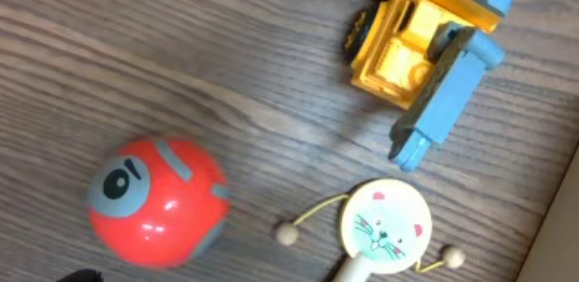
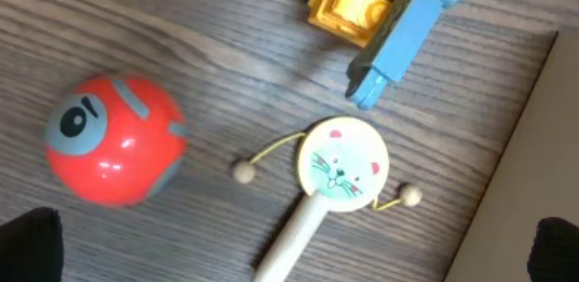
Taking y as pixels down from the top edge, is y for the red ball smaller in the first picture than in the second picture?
no

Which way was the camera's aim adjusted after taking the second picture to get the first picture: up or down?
up

